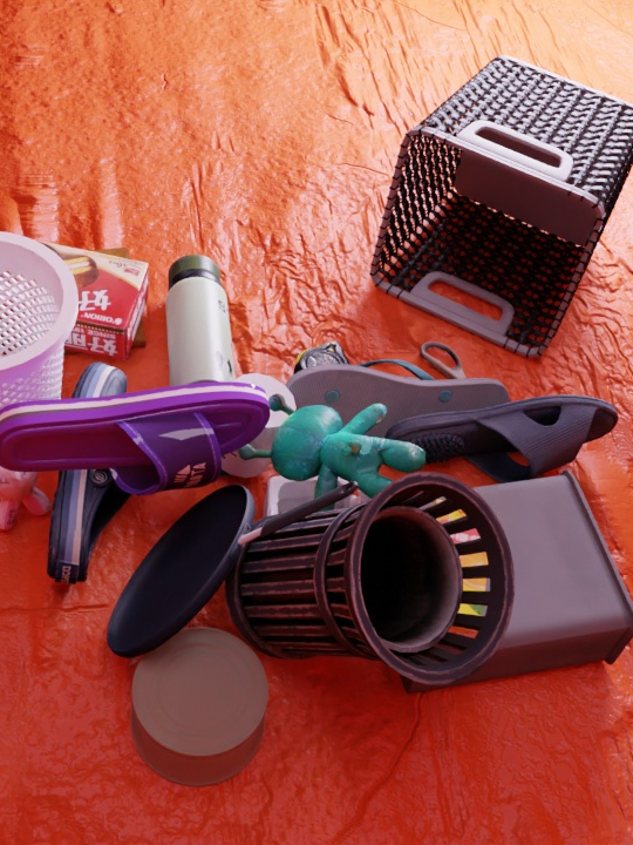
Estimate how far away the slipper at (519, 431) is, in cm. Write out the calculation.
Edges: (388, 437), (610, 403)
Physical size across the view ≈ 25.0 cm
Size in pixels = √((610 − 388)² + (437 − 403)²) = 225 px
Focal length ≈ 1080 px
Distance = focal length × physical size ÷ size in pixels = 1080 × 25.0 ÷ 225 = 120.0 cm
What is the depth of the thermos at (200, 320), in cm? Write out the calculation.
Edges: (192, 255), (203, 380)
Physical size across the view ≈ 14.9 cm
Size in pixels = √((203 − 192)² + (380 − 255)²) = 125 px
Distance = focal length × physical size ÷ size in pixels = 1080 × 14.9 ÷ 125 = 128.7 cm
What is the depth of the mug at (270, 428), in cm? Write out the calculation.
Edges: (266, 375), (250, 478)
Physical size across the view ≈ 11.4 cm
Size in pixels = √((266 − 250)² + (478 − 375)²) = 104 px
Distance = focal length × physical size ÷ size in pixels = 1080 × 11.4 ÷ 104 = 118.4 cm
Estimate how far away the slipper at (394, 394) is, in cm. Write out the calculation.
Edges: (290, 380), (508, 401)
Physical size across the view ≈ 25.3 cm
Size in pixels = √((508 − 290)² + (401 − 380)²) = 219 px
Distance = focal length × physical size ÷ size in pixels = 1080 × 25.3 ÷ 219 = 124.8 cm
